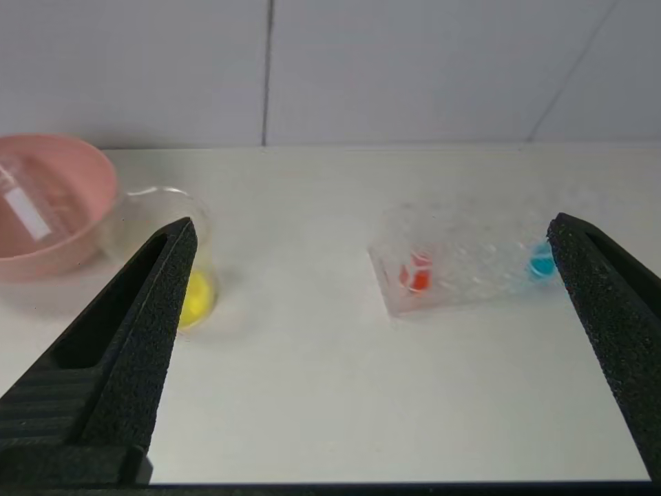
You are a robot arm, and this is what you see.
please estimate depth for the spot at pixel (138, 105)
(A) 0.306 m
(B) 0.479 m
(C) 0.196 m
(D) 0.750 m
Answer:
(B)
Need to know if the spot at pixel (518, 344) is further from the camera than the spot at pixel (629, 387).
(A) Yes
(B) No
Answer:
(A)
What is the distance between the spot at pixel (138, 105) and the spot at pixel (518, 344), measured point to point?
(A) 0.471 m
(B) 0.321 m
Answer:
(A)
